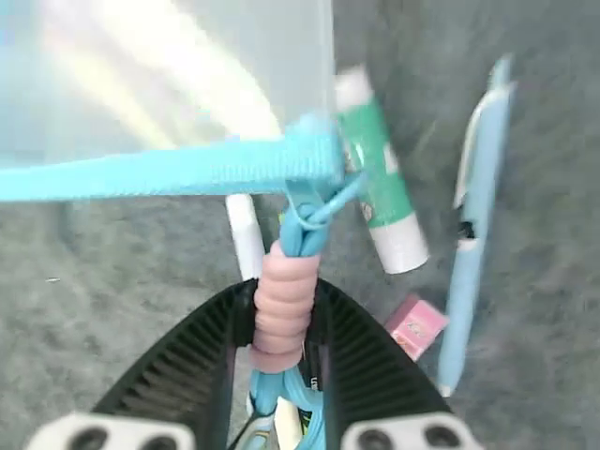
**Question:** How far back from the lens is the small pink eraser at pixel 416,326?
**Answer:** It's 18.4cm away.

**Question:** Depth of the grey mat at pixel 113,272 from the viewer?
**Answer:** The depth is 19.2cm.

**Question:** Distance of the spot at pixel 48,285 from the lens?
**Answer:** It's roughly 19.2cm from the lens.

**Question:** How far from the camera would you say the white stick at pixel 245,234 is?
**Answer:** Roughly 18.2cm from the viewpoint.

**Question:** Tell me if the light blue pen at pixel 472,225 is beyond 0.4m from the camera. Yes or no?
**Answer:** No.

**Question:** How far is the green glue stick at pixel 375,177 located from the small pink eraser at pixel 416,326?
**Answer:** 6.8cm

